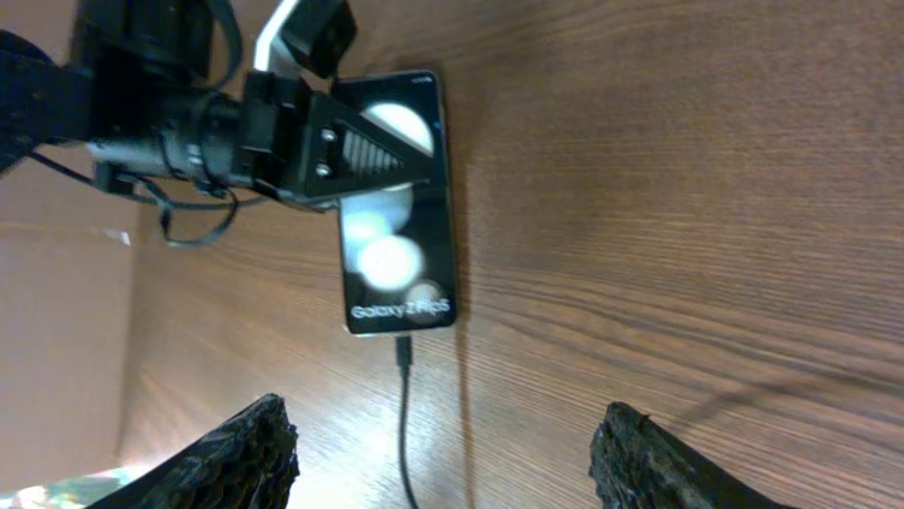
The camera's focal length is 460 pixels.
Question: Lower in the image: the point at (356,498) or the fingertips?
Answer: The point at (356,498)

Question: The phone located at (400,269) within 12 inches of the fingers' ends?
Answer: Yes

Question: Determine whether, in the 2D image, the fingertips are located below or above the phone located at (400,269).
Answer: Below

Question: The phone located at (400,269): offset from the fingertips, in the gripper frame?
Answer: Left by 1.2 inches / down by 2.3 inches / forward by 7.3 inches

